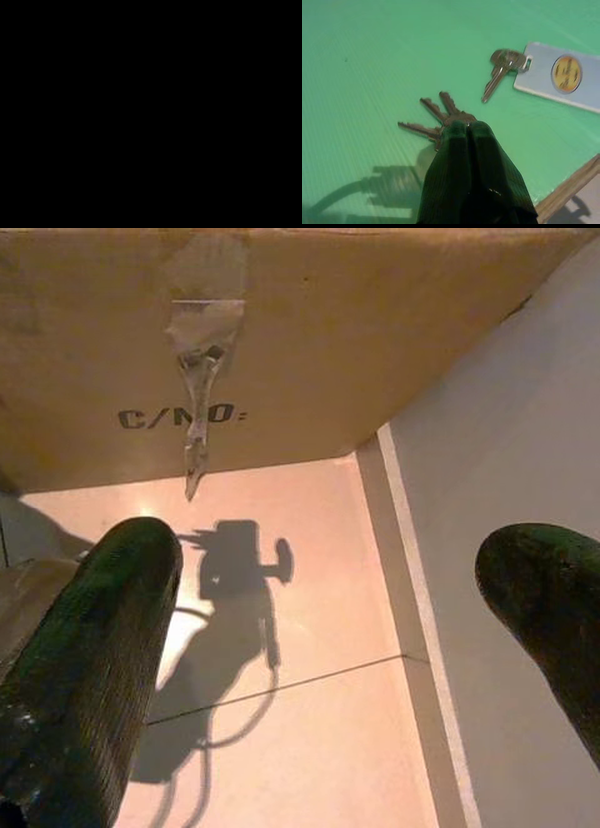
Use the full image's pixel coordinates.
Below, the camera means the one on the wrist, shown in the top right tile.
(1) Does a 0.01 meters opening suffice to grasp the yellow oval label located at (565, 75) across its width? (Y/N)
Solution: N
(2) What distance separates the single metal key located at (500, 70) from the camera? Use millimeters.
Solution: 154
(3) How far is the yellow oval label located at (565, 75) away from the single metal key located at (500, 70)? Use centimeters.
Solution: 5.1
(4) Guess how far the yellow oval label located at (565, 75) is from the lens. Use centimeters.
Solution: 14.9
